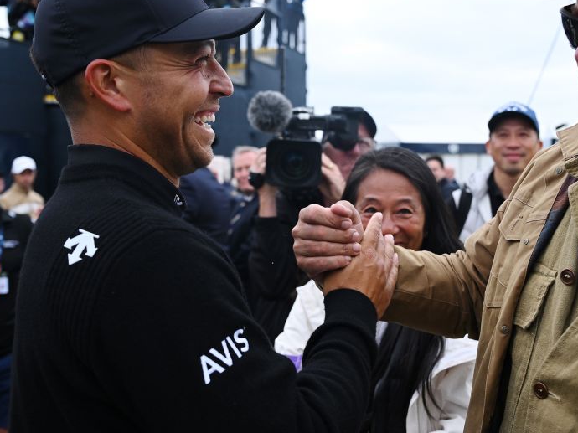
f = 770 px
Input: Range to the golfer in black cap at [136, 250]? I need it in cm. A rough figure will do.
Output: about 80 centimetres
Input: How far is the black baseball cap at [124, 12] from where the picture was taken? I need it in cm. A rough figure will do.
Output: about 92 centimetres
